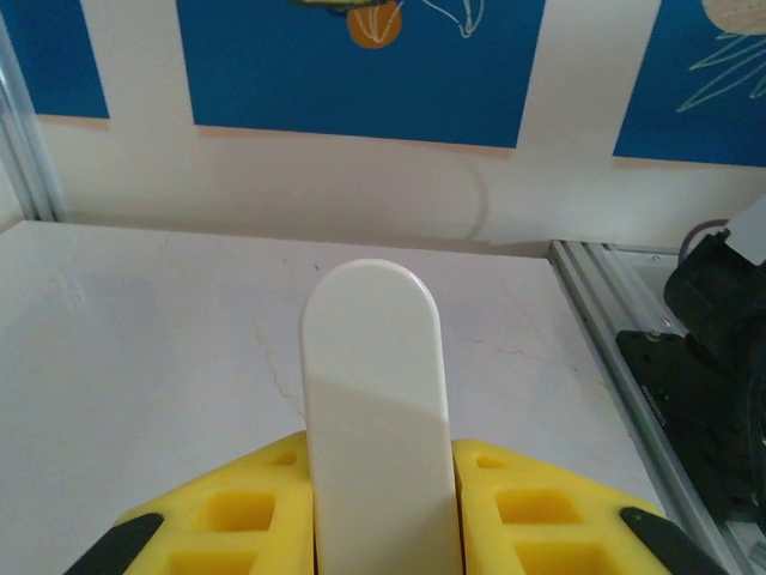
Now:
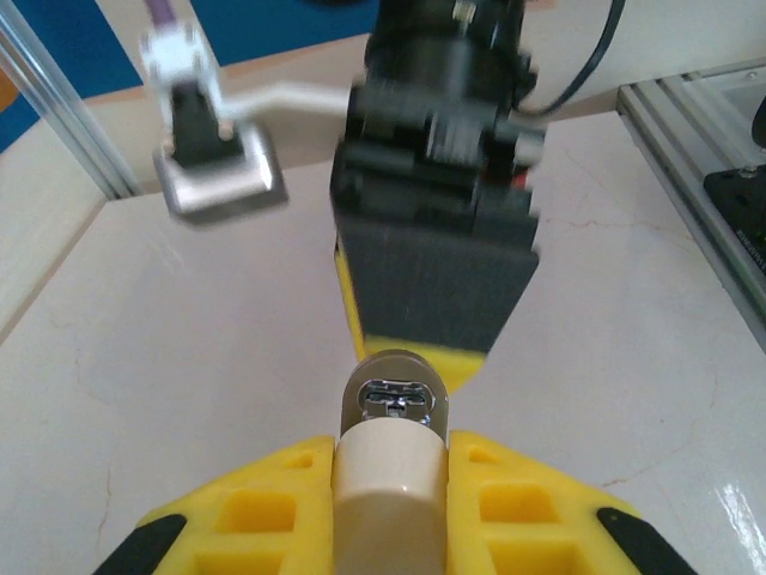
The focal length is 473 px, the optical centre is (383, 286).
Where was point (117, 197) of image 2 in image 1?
[37, 218]
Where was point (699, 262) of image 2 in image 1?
[609, 408]
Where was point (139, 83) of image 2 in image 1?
[105, 116]
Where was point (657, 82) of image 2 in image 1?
[583, 244]
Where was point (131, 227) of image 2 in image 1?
[43, 251]
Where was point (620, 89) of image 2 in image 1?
[552, 242]
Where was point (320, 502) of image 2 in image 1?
on the gripper
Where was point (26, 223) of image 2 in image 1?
out of view
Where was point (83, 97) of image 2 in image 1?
[37, 112]
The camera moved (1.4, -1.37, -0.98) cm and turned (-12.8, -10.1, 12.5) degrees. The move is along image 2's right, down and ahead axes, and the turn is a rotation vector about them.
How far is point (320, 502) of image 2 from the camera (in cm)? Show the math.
In image 1: it moves with the camera, so can't triangulate
Estimated depth: about 6.8 cm
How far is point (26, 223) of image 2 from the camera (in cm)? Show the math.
In image 1: out of view, so can't triangulate
Estimated depth: about 57.8 cm
